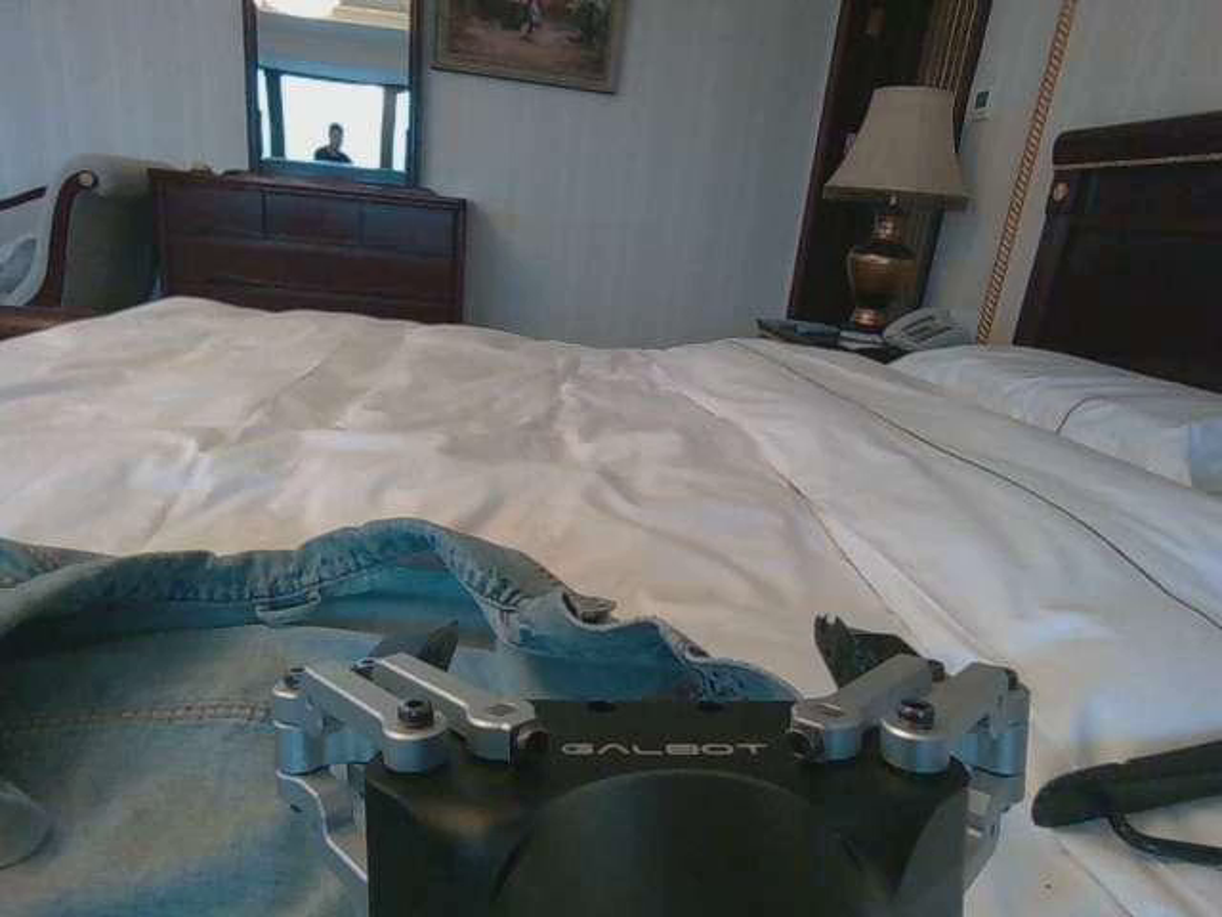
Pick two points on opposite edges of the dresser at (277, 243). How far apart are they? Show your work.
Physical span ≈ 114.6 cm
Edge pixels: (158, 234), (463, 258)
Span in the image = √((463 - 158)² + (258 - 234)²) = 306 px
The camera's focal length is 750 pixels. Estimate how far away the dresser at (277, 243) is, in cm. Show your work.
Depth = focal length × physical span / span in the image = 750 × 114.6 / 306 = 280.9 cm
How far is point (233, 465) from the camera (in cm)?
70.9
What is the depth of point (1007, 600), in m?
0.538
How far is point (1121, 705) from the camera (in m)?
0.435
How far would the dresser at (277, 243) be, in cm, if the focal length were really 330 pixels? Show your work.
Depth = focal length × physical span / span in the image = 330 × 114.6 / 306 = 123.6 cm
